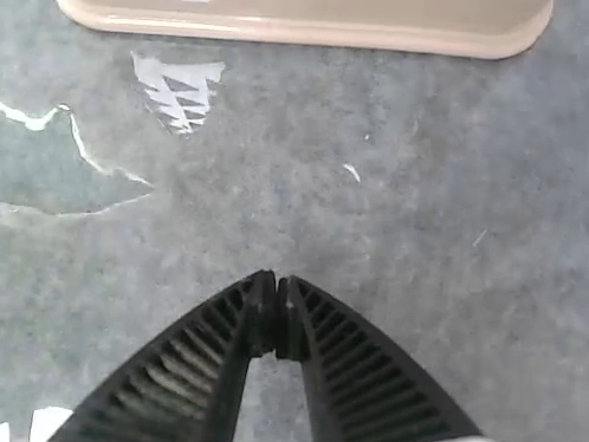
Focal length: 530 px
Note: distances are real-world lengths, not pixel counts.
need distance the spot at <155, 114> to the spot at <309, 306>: I'd say 8 cm.
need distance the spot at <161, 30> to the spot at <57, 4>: I'd say 4 cm.
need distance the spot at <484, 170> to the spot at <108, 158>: I'd say 11 cm.
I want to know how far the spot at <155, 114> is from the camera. It's 16 cm away.
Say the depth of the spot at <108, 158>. It's 16 cm away.
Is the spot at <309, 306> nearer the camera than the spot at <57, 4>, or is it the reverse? The spot at <309, 306> is nearer the lens.
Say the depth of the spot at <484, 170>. It's 15 cm away.
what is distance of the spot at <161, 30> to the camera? About 16 cm.
